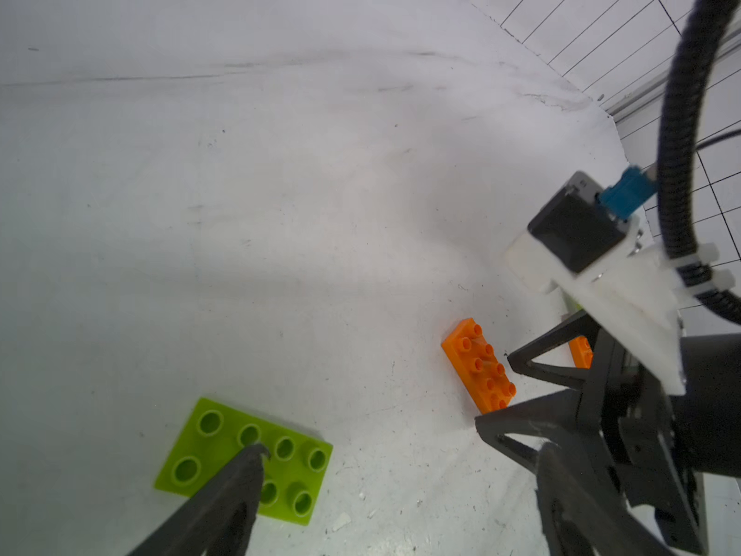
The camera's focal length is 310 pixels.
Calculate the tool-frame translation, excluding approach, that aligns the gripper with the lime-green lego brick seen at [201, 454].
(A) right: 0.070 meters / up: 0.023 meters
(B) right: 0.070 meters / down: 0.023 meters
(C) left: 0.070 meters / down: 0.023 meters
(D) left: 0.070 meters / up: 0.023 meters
C
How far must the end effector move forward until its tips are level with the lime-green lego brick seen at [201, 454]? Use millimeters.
16 millimeters
